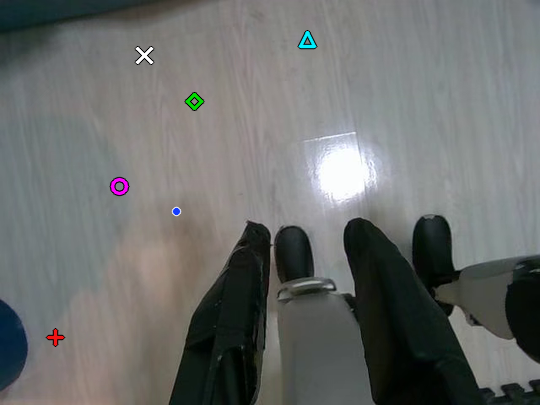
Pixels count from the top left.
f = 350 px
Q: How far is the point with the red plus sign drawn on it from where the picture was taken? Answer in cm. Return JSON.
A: {"estimate_cm": 66.6}
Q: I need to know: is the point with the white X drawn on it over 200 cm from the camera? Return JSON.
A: {"estimate": false}
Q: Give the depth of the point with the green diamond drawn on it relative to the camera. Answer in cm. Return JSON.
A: {"estimate_cm": 65.0}
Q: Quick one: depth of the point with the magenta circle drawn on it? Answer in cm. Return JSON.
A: {"estimate_cm": 66.0}
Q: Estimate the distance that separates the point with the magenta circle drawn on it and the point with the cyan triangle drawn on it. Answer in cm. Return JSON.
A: {"estimate_cm": 45.3}
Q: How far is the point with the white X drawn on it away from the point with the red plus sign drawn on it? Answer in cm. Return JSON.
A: {"estimate_cm": 57.5}
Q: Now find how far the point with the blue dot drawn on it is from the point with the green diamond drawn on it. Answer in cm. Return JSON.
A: {"estimate_cm": 21.3}
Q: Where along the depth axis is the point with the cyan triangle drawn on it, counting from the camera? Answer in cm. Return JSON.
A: {"estimate_cm": 63.6}
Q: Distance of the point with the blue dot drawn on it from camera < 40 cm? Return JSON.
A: {"estimate": false}
